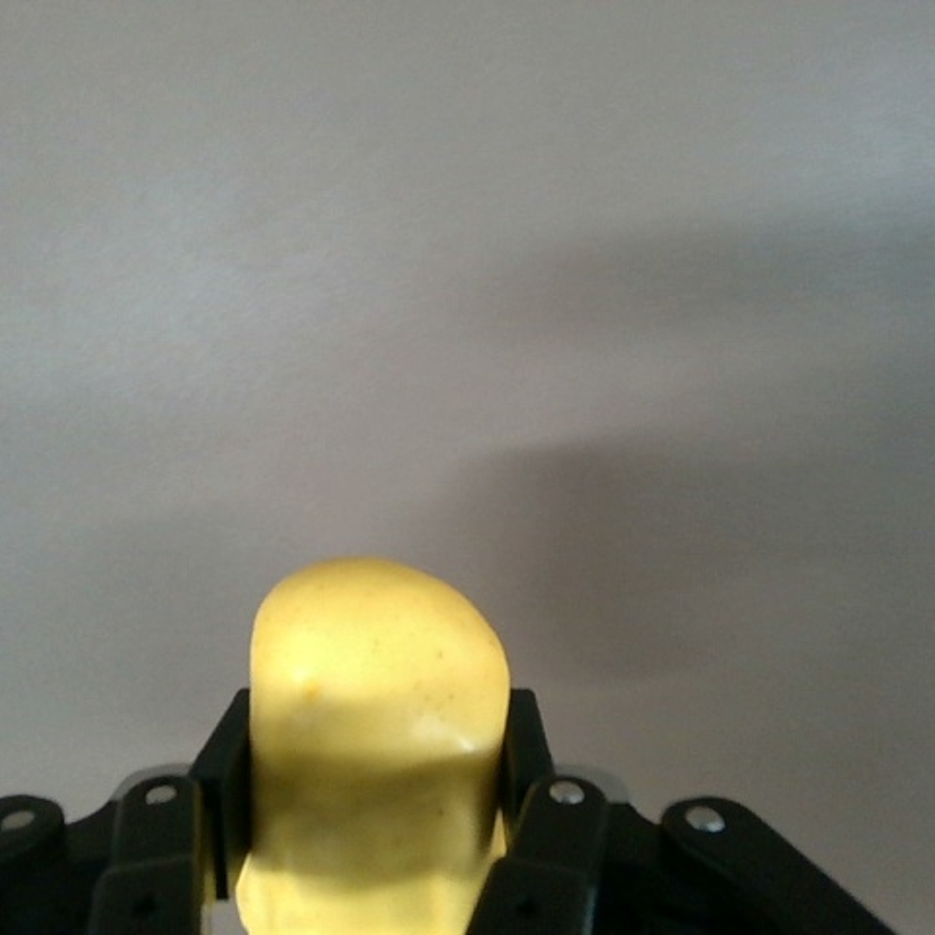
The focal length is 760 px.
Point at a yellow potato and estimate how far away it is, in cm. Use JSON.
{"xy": [376, 667], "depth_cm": 12.4}
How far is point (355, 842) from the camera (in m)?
0.122
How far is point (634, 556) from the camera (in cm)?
27.6
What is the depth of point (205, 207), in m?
0.262
